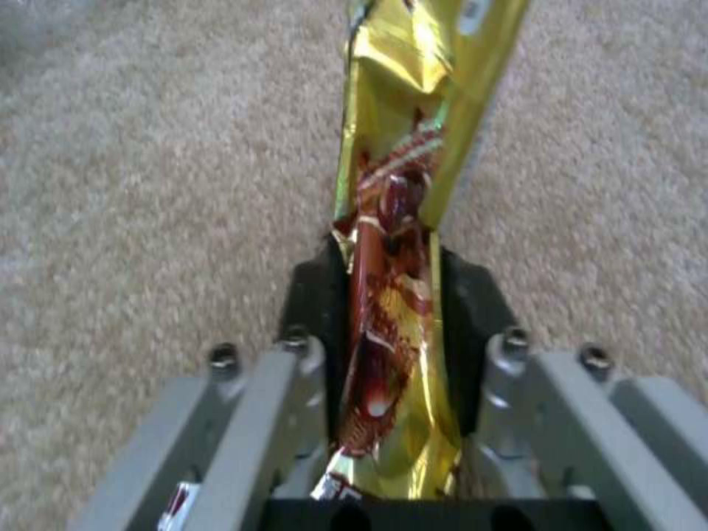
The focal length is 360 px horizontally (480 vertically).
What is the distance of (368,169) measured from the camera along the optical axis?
11.2 cm

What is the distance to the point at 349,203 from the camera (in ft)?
0.369

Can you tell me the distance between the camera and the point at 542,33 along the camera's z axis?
18.5cm

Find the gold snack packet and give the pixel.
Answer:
(398,222)
